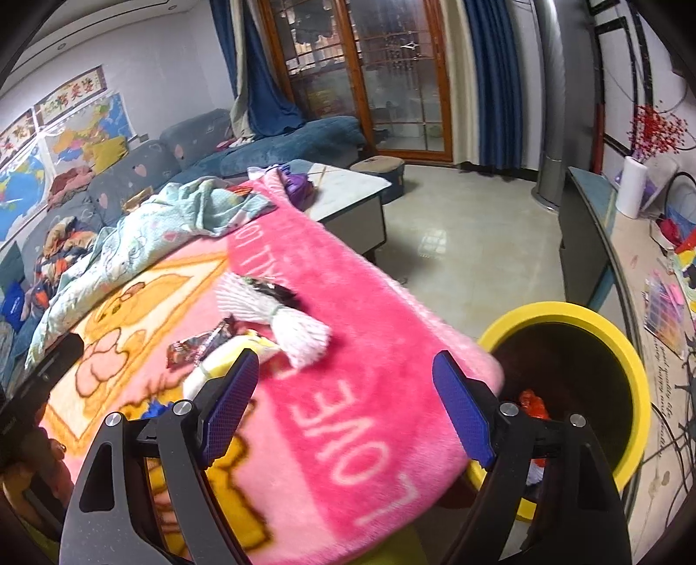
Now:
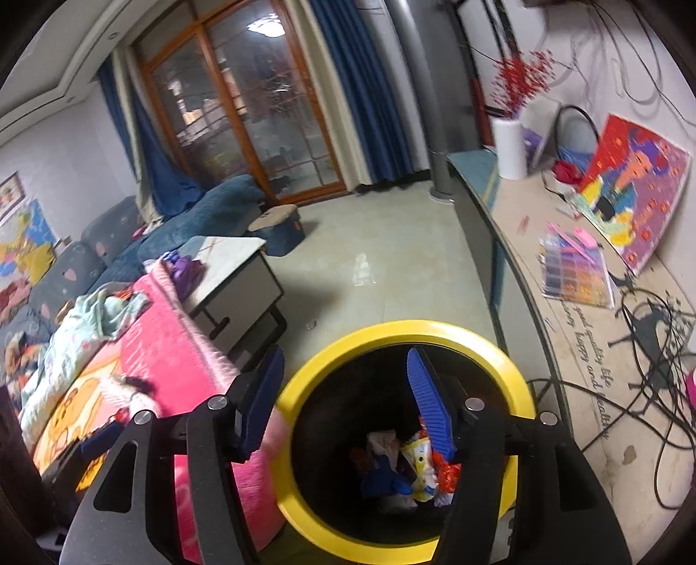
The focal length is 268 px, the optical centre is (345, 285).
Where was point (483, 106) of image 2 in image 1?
[602, 132]
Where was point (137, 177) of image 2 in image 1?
[236, 91]
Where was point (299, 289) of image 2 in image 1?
[393, 242]
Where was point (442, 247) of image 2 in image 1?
[536, 250]
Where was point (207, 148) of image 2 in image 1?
[310, 82]
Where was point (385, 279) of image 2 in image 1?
[481, 261]
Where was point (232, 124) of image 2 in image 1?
[349, 65]
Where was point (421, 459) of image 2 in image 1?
hidden
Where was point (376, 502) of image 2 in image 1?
hidden
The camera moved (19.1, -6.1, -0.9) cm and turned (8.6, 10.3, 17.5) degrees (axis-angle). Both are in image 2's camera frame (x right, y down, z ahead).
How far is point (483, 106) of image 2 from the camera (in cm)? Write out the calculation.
In image 1: (602, 132)
Lens distortion: too large to triangulate
Depth ~ 122.4 cm
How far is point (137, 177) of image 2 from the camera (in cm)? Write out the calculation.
In image 1: (236, 91)
Lens distortion: too large to triangulate
Depth ~ 185.4 cm
